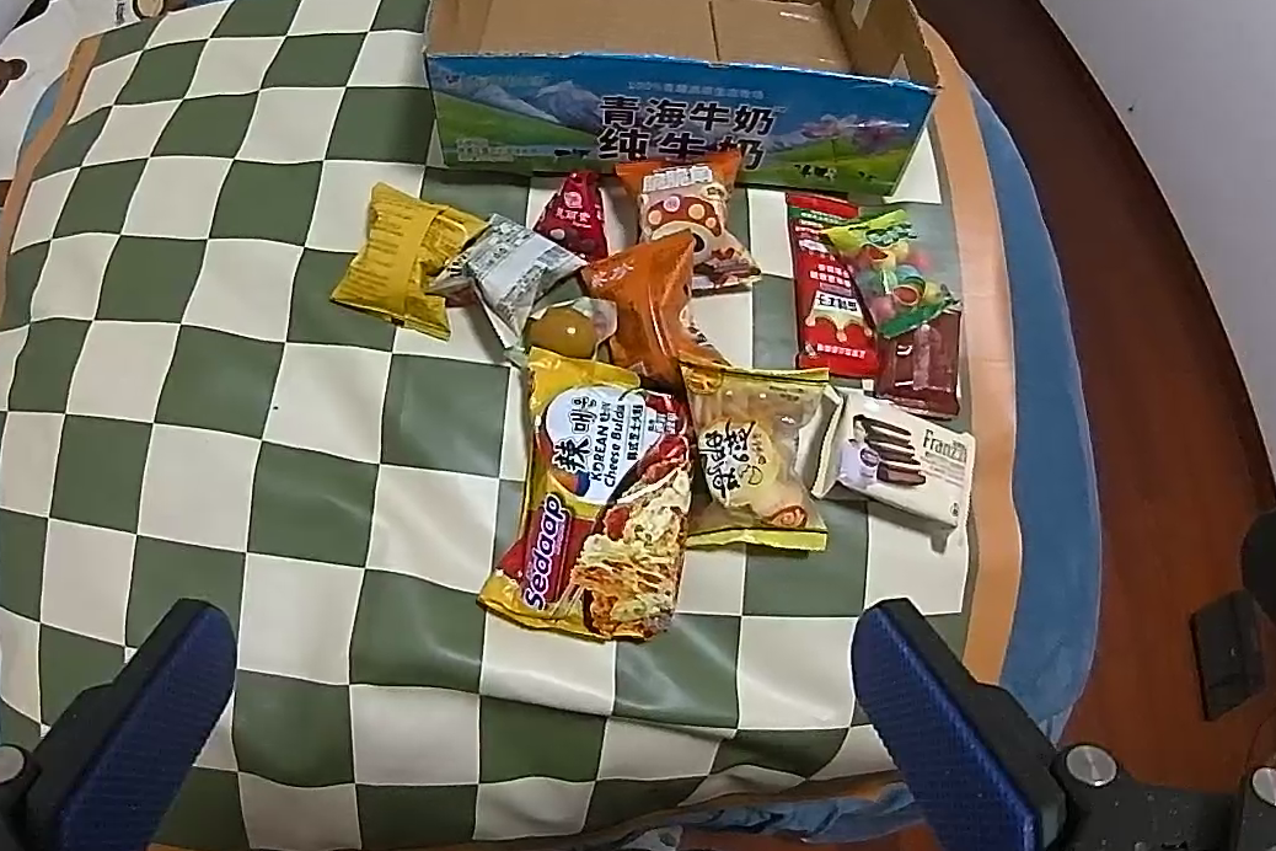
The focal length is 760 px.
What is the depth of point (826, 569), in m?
0.388
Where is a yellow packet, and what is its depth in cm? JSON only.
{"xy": [408, 239], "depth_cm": 42.7}
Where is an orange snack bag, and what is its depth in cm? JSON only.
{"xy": [647, 278], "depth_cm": 41.4}
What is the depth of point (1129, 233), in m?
1.387
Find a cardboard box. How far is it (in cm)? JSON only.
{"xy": [599, 22], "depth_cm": 53.6}
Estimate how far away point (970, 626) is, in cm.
38.2
